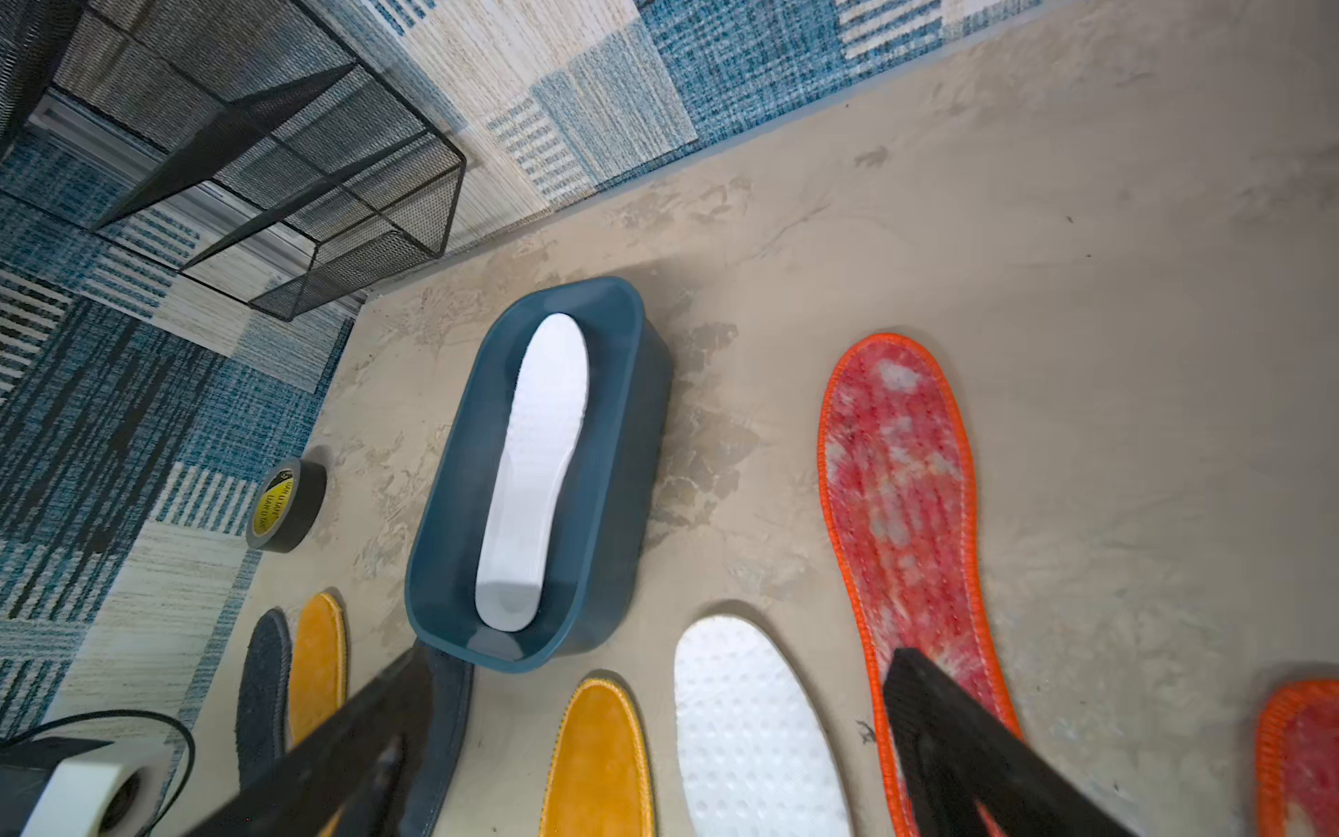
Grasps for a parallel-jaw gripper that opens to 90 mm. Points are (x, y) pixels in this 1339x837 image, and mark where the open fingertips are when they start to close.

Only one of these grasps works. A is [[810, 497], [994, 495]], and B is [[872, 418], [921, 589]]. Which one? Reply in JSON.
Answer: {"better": "A", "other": "too_narrow"}

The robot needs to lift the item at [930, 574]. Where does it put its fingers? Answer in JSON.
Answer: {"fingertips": [[812, 504], [997, 489]]}

